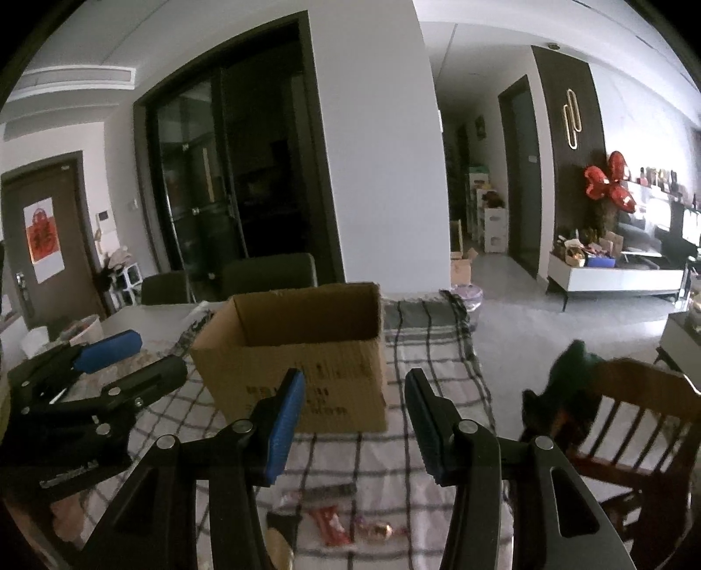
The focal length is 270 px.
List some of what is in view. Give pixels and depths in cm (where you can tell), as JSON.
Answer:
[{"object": "wooden chair", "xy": [631, 421]}, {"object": "gold candy", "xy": [379, 533], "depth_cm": 18.5}, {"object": "dark bar", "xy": [329, 491], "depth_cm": 23.7}, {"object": "red wrapper", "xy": [329, 524], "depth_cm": 19.6}]

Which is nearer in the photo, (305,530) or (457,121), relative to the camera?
(305,530)

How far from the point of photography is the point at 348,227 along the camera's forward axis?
140.2cm

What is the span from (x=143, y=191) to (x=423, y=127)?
6.644 feet

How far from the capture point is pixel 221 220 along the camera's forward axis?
1.640 metres

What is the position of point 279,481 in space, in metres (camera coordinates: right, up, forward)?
(-0.090, -0.214, 0.262)

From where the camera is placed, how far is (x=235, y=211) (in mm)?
1572

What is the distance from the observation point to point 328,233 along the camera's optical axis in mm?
1457

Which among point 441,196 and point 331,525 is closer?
point 331,525

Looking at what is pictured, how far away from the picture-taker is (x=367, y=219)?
136.6cm

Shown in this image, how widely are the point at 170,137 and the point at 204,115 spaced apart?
0.365 meters

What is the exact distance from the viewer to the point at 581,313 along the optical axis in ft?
5.335

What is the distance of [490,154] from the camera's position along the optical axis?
3070 millimetres

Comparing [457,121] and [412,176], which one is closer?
[412,176]

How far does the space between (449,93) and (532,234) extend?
2.311m

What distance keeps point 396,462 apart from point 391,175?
1280 millimetres

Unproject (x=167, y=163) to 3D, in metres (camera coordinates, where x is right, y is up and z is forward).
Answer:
(-1.421, 1.047, 1.483)

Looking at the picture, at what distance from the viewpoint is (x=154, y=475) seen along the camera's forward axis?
47mm
